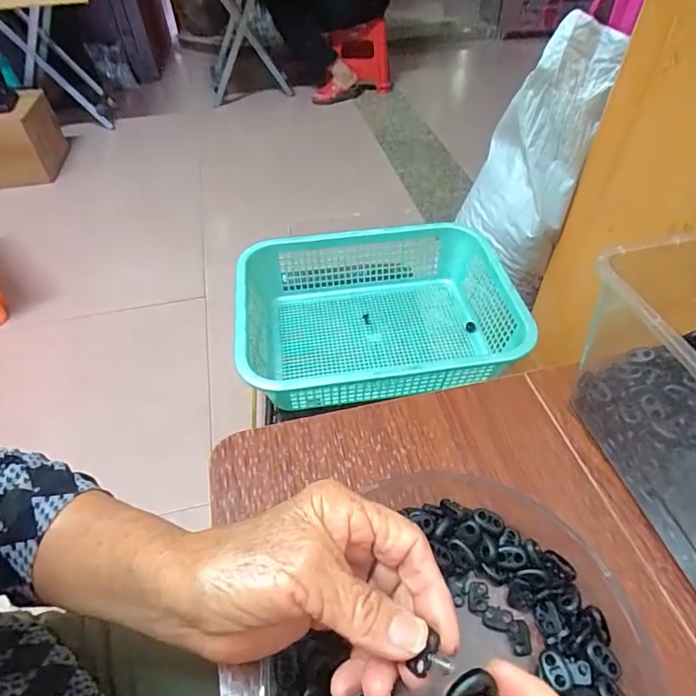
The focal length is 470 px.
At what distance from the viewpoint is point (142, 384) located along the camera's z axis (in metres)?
1.521

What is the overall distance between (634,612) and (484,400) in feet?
0.592

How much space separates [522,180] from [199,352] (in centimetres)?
104.5

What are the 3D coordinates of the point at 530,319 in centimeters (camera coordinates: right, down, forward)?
(25.3, -4.1, 65.8)

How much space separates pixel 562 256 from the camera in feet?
2.969

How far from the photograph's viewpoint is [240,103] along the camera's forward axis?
2.453 metres

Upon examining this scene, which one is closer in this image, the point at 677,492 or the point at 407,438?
the point at 677,492

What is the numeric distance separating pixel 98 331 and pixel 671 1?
145.8 cm

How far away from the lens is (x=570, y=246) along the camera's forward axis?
88.8 centimetres

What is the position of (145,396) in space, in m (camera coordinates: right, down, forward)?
(-0.656, 0.157, 1.539)

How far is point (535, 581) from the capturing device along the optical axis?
0.303 meters

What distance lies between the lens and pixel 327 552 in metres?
0.198

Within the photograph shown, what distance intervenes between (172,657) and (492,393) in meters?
0.334

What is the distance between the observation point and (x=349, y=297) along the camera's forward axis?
2.691ft

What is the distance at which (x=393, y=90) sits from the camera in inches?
102.77

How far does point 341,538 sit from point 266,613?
42 mm

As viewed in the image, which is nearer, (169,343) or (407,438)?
(407,438)

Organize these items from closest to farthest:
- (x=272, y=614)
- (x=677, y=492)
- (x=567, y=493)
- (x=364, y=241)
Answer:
(x=272, y=614) < (x=677, y=492) < (x=567, y=493) < (x=364, y=241)

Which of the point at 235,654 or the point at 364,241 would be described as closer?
the point at 235,654

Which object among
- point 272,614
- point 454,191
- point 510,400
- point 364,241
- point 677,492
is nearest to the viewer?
point 272,614

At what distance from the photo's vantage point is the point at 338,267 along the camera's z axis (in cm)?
81.9

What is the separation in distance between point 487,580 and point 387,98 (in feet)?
9.112

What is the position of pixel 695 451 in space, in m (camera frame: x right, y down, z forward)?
(0.228, 0.068, 0.311)
